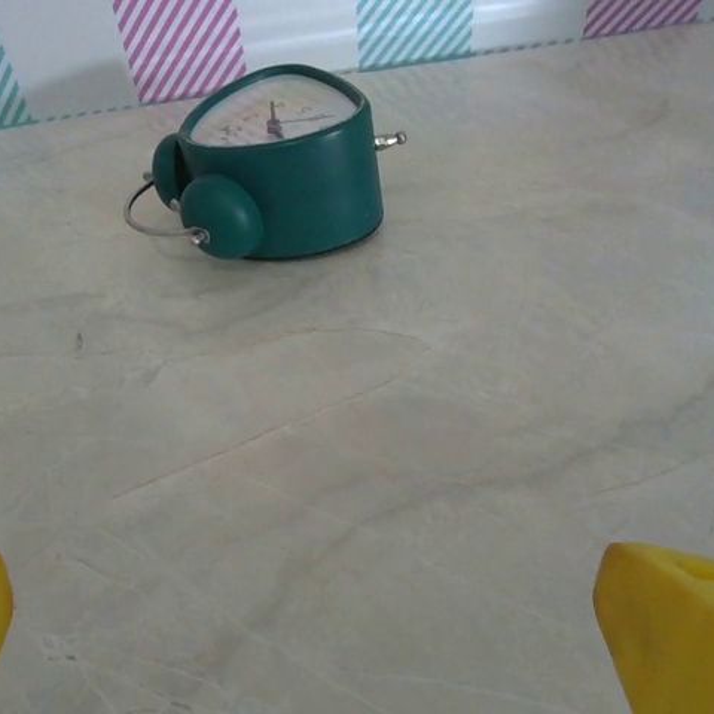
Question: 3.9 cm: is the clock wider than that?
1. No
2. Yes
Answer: 2. Yes

